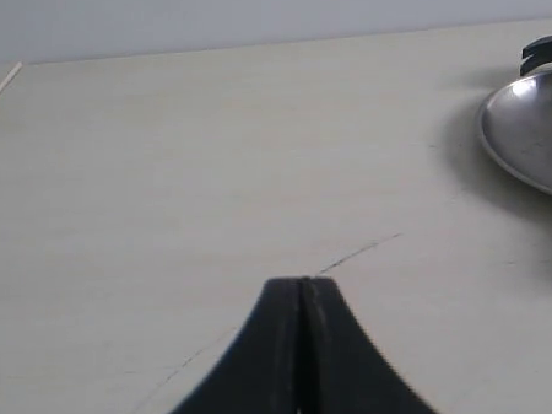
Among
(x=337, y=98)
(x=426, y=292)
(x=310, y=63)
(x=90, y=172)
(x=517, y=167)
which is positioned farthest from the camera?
(x=310, y=63)

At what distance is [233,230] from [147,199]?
86 mm

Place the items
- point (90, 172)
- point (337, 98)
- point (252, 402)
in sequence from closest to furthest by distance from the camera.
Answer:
point (252, 402), point (90, 172), point (337, 98)

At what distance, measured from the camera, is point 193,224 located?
461mm

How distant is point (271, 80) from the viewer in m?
0.628

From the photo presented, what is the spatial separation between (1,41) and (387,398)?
74.1 cm

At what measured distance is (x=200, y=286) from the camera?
1.345 ft

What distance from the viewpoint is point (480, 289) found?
1.239 feet

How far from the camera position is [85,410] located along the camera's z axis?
35.0 cm

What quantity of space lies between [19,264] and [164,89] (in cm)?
26.2

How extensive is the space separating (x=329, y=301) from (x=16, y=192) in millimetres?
474

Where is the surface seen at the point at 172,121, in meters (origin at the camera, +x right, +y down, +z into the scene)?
(-0.101, -0.084, 0.586)

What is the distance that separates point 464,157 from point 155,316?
0.880ft

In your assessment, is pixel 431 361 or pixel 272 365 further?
pixel 431 361

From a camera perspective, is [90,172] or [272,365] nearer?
[272,365]

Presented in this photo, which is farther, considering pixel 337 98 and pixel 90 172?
pixel 337 98

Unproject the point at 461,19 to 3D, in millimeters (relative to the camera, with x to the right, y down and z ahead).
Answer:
(214, -216, 676)

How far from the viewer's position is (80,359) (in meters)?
0.377

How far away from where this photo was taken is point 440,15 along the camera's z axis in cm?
67.5

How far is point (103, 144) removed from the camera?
566 mm

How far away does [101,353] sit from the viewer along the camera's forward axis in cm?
37.9

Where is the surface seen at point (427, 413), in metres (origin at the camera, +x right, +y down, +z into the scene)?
(0.018, 0.025, 0.075)

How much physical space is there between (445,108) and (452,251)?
0.186 meters
